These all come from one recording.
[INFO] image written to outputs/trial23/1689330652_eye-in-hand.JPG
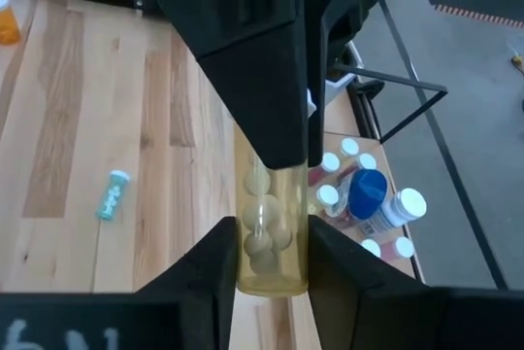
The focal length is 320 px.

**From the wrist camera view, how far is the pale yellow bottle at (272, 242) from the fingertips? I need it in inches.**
about 0.6in

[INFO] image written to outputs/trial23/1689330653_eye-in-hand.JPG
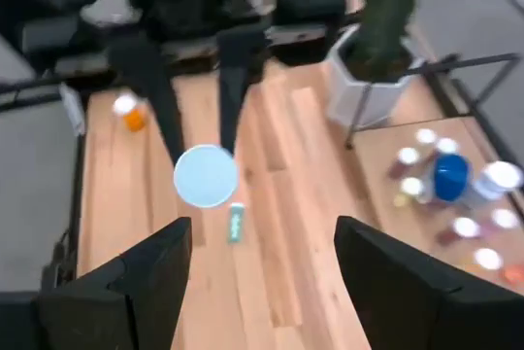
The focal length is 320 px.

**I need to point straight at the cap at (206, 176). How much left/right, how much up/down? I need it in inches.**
left by 0.9in and up by 0.4in

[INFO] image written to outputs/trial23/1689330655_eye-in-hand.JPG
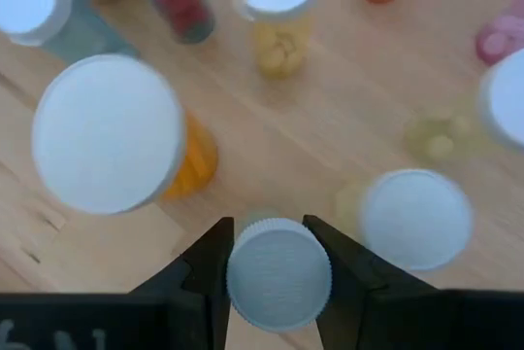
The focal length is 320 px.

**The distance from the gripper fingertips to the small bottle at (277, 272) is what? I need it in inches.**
about 1.3in

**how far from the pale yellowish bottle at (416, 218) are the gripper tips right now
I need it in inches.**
about 1.9in

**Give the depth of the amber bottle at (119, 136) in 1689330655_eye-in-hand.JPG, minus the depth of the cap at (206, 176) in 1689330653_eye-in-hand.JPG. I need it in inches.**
-1.8in

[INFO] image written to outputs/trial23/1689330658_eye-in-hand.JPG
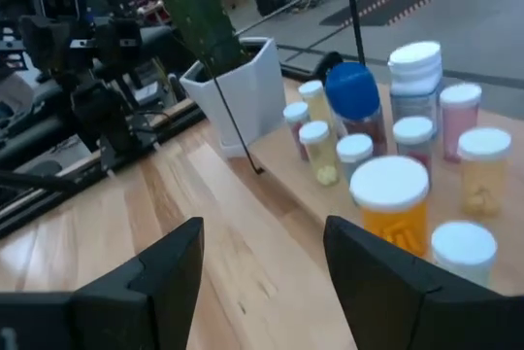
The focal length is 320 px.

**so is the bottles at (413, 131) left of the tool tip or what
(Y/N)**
N

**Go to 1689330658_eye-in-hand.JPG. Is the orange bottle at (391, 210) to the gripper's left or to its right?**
right

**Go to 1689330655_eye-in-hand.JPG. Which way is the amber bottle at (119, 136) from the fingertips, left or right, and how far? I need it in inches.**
left by 1.7in

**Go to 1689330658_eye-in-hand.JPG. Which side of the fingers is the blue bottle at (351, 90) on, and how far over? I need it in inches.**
right by 3.4in

